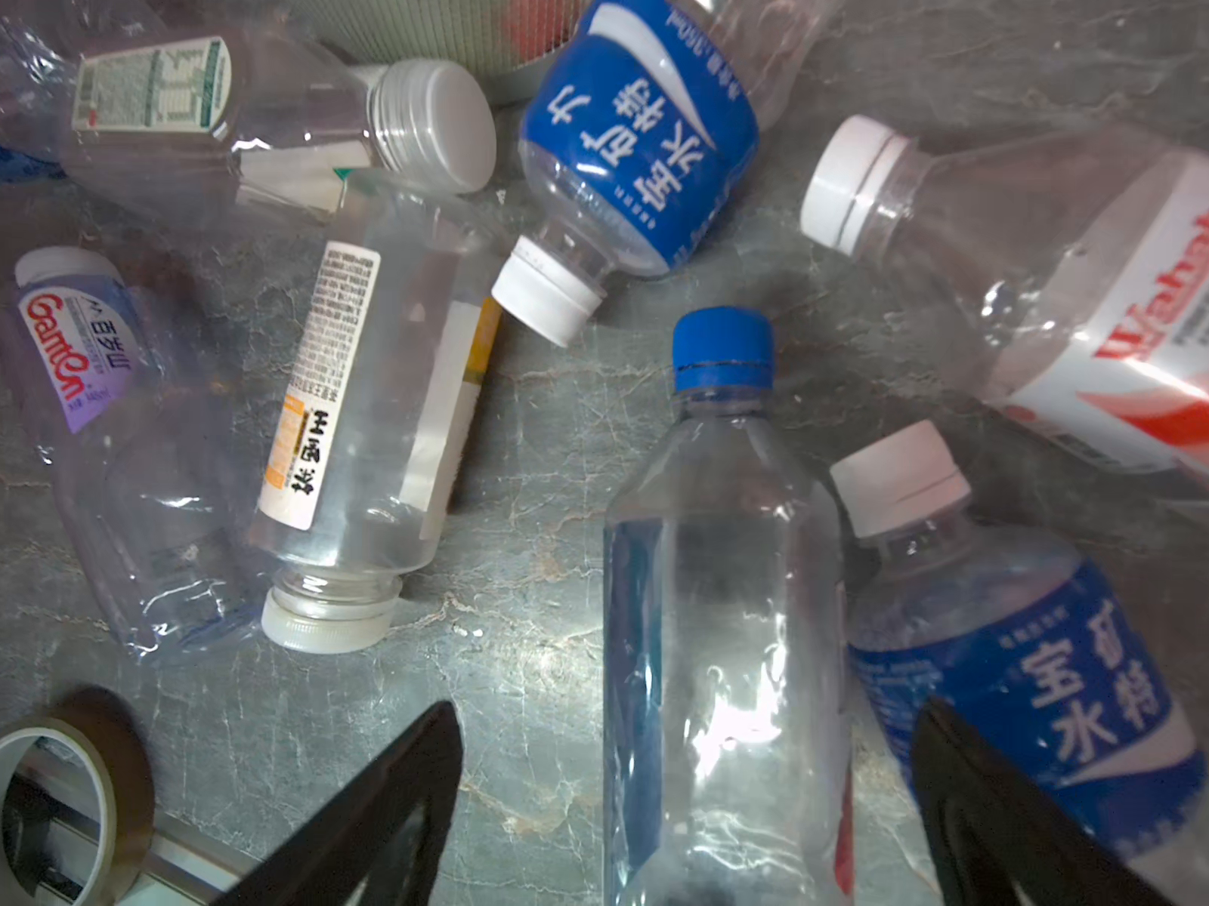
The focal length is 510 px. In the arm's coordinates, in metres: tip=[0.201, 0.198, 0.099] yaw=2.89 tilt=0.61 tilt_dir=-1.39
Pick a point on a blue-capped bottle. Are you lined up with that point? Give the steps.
Blue-capped bottle: pixel (725, 722)
Where the gripper would land if lowered straight down: (706, 678)
Gap right in the image ≈ 0.004 m
Gap up in the image ≈ -0.009 m
Image right, in the arm's axes = (cos(yaw), sin(yaw)) = (cos(2.89), sin(2.89)) = (-0.969, 0.249)
Image up, in the arm's axes = (-sin(yaw), cos(yaw)) = (-0.249, -0.969)
Move = gap right × image right + gap up × image up = 0.004 × (-0.969, 0.249) + (-0.009) × (-0.249, -0.969) = (-0.002, 0.010) m
Goal = tip + move = (0.201, 0.198) + (-0.002, 0.010) = (0.199, 0.208) m
Length of the move = √((-0.002)² + 0.010²) = 0.010 m
Lined up (within 0.02 m)? 0.010 < 0.02, so yes
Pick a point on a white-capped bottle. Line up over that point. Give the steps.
White-capped bottle: pixel (987, 620)
Where the gripper would land if lowered straight down: (706, 678)
Gap right in the image ≈ 0.060 m
Gap up in the image ≈ 0.015 m
Image right, in the arm's axes = (cos(yaw), sin(yaw)) = (cos(2.89), sin(2.89)) = (-0.969, 0.249)
Image up, in the arm's axes = (-sin(yaw), cos(yaw)) = (-0.249, -0.969)
Move = gap right × image right + gap up × image up = 0.060 × (-0.969, 0.249) + 0.015 × (-0.249, -0.969) = (-0.062, 0.000) m
Goal = tip + move = (0.201, 0.198) + (-0.062, 0.000) = (0.139, 0.198) m
Length of the move = √((-0.062)² + 0.000²) = 0.062 m
Already lined up (within 0.02 m)? 0.062 ≥ 0.02, so no
